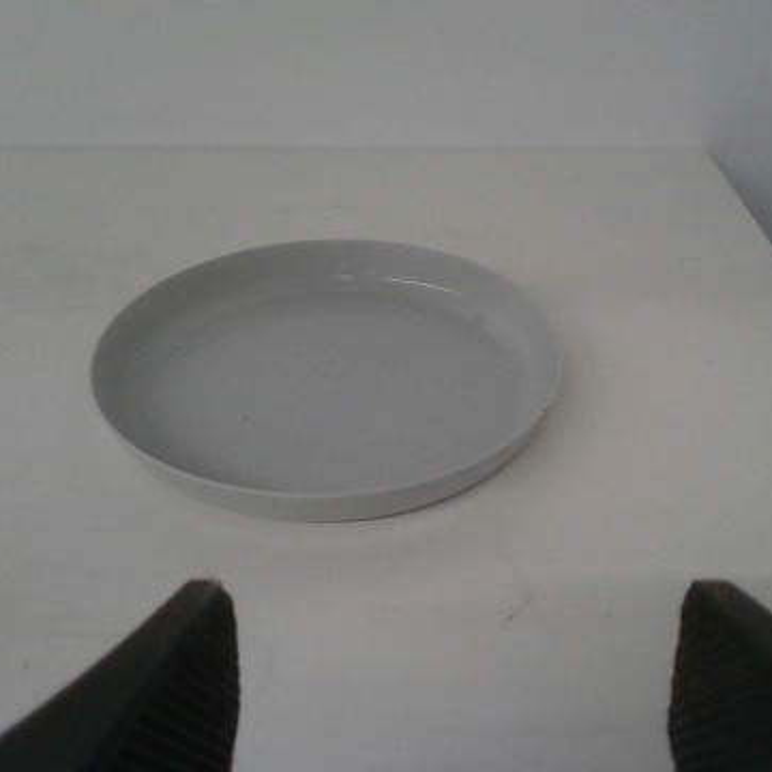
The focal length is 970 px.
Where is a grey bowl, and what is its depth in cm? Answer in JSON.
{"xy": [329, 374], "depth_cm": 41.0}
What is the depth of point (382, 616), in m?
0.30
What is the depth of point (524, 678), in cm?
28.6
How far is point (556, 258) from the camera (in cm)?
50.2
